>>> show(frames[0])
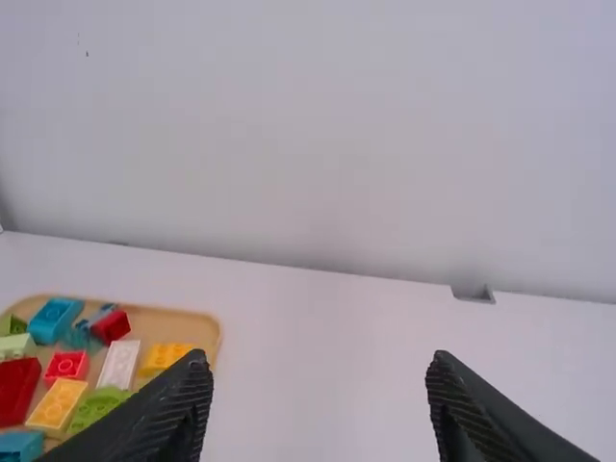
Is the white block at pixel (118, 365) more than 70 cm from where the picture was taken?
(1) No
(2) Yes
(1) No

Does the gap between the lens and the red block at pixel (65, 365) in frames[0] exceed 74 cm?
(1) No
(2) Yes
(1) No

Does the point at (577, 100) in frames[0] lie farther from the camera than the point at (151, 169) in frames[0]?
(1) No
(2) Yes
(1) No

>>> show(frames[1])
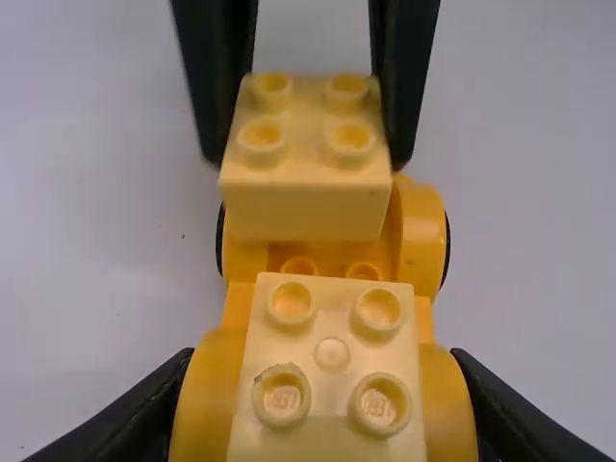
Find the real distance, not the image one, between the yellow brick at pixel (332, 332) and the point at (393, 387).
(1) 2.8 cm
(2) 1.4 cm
(2) 1.4 cm

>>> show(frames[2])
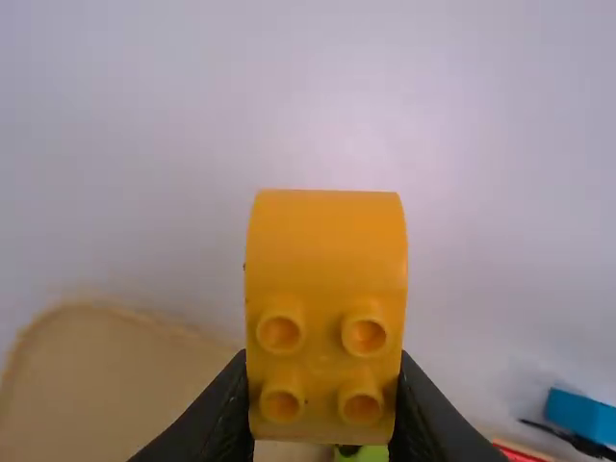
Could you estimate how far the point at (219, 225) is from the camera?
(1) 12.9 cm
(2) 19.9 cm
(2) 19.9 cm

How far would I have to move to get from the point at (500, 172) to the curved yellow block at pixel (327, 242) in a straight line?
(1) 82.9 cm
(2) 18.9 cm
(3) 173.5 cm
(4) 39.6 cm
(2) 18.9 cm

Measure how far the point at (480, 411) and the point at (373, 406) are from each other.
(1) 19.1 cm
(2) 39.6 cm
(1) 19.1 cm

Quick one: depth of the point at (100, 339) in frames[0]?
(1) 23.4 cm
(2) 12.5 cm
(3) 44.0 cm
(3) 44.0 cm

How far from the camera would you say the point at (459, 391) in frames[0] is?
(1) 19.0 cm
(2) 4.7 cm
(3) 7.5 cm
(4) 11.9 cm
(3) 7.5 cm

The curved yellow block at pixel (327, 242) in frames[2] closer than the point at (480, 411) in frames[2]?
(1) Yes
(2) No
(1) Yes

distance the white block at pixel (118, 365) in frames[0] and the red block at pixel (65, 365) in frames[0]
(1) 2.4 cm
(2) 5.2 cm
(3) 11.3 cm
(2) 5.2 cm

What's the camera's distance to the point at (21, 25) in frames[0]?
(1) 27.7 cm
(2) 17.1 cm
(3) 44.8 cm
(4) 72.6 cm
(3) 44.8 cm

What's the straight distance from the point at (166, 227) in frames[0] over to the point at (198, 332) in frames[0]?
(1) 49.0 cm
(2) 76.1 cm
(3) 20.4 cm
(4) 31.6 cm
(3) 20.4 cm

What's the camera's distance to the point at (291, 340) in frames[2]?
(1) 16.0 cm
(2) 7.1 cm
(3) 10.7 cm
(2) 7.1 cm

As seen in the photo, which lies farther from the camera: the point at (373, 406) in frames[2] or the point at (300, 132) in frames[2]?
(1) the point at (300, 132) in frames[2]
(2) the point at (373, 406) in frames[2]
(1) the point at (300, 132) in frames[2]

